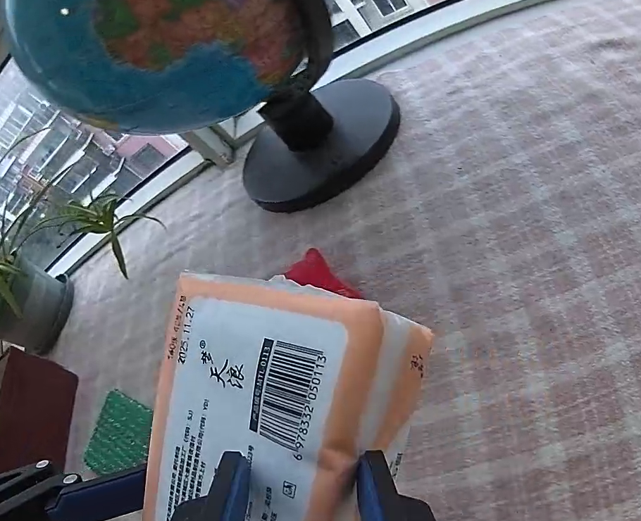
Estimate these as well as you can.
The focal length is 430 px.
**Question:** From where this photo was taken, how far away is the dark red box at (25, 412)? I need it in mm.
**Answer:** 387 mm

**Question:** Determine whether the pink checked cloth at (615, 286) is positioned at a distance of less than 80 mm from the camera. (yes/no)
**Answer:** no

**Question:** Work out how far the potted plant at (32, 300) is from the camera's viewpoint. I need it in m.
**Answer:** 0.547 m

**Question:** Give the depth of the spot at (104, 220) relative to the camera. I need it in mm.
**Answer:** 508 mm

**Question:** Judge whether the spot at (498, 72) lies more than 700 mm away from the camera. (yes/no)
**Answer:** no

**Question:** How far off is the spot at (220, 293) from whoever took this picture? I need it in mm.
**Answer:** 139 mm

